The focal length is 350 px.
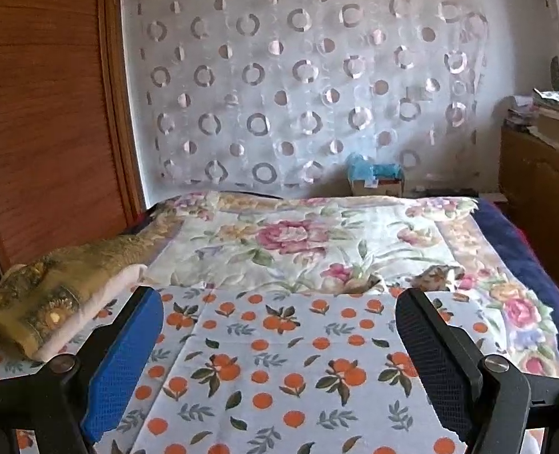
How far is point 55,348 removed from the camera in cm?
37.8

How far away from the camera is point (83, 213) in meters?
1.147

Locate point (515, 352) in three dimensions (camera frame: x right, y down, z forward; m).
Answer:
(0.513, 0.287, 0.623)

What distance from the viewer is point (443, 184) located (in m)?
2.023

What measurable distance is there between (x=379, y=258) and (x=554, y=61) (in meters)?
1.840

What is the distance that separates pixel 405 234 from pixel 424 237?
0.071 metres

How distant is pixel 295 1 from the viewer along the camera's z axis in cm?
176.2

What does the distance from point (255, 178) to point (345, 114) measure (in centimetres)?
68.8

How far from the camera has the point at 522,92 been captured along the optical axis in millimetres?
1720

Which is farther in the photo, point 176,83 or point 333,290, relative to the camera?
point 176,83

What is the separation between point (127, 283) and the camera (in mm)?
540

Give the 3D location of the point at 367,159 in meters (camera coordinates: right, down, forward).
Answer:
(0.532, -0.399, 2.078)

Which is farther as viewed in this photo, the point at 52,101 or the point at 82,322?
the point at 52,101

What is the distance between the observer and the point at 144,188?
242.3 centimetres

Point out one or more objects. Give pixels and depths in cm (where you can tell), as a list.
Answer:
- orange-print cloth (282, 404)
- wooden wardrobe (14, 84): 75.7 cm

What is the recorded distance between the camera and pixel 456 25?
1.642 meters

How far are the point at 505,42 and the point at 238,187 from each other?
1.961m

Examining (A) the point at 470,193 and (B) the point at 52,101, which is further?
(A) the point at 470,193
